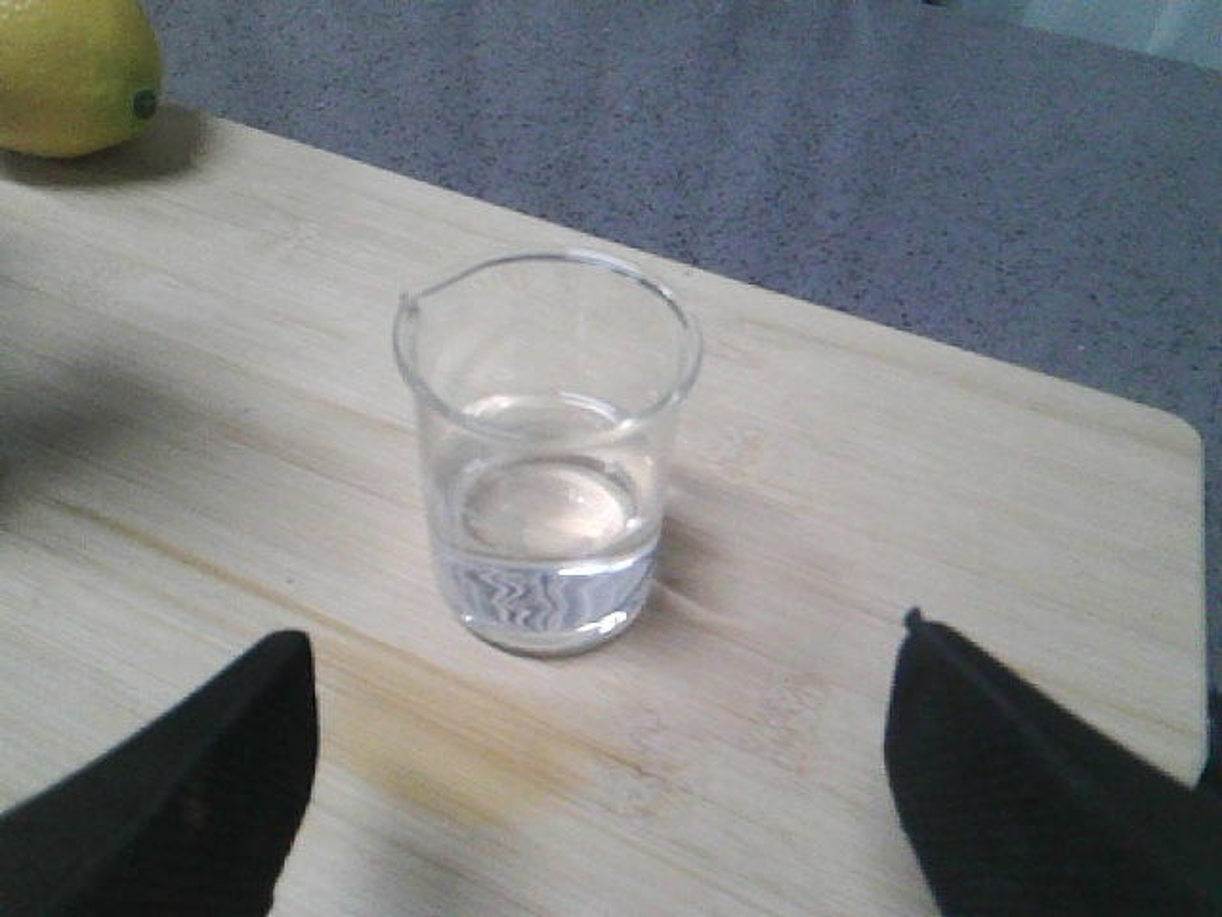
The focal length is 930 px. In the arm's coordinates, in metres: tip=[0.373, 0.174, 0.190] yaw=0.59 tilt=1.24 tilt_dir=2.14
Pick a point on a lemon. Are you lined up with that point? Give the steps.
Lemon: pixel (79, 58)
Where the gripper would land, going straight down: (610, 871)
Offset right in the picture ≈ -0.142 m
Offset up in the picture ≈ 0.195 m
Picture right, in the arm's axes = (cos(yaw), sin(yaw)) = (cos(0.59), sin(0.59)) = (0.831, 0.556)
Picture up, in the arm's axes = (-sin(yaw), cos(yaw)) = (-0.556, 0.831)
Move = offset right · picture right + offset up · picture up = -0.142 · (0.831, 0.556) + 0.195 · (-0.556, 0.831) = (-0.226, 0.083) m
New position = tip + move = (0.373, 0.174) + (-0.226, 0.083) = (0.147, 0.257) m
Length of the move = √((-0.226)² + 0.083²) = 0.241 m
Lined up (within 0.02 m)? 0.241 ≥ 0.02, so no
